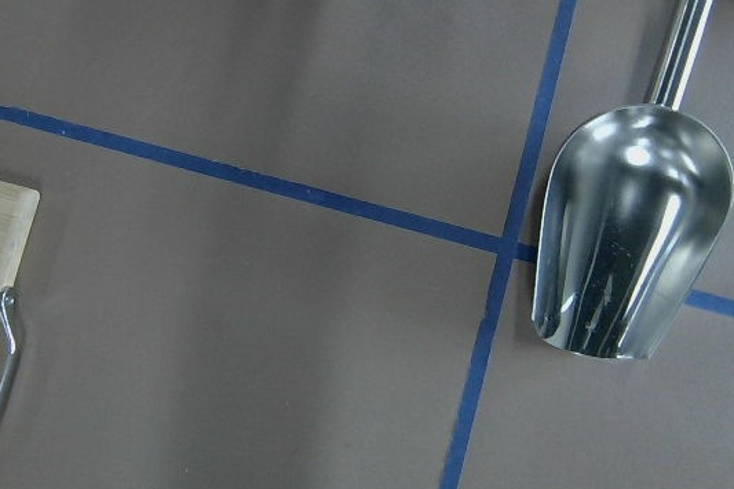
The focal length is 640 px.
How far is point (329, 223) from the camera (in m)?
0.391
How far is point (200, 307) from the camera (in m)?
0.390
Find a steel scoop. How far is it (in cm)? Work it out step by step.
Pixel: (641, 188)
Edge pixels: (591, 120), (733, 191)
Size in pixels = √((733 − 591)² + (191 − 120)²) = 159 px
Actual size ≈ 8.4 cm
Depth = focal length × actual size ÷ size in pixels = 640 × 8.4 ÷ 159 = 33.8 cm
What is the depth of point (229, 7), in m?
0.411
